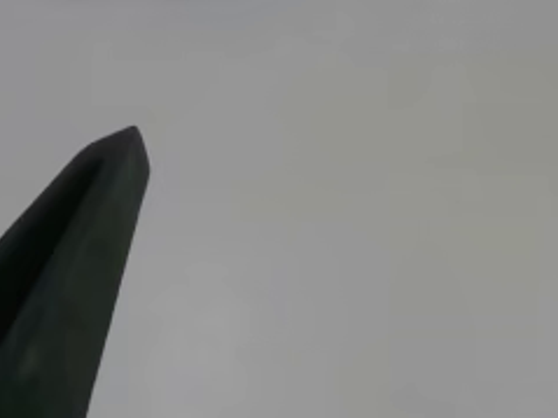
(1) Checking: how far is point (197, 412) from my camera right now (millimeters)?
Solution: 257
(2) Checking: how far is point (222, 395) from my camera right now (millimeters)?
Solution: 260
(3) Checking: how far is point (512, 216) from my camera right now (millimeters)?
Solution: 300
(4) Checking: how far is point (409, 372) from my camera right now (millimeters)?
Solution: 256
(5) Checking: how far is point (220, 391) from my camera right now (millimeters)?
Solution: 262
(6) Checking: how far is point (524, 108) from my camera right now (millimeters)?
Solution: 347
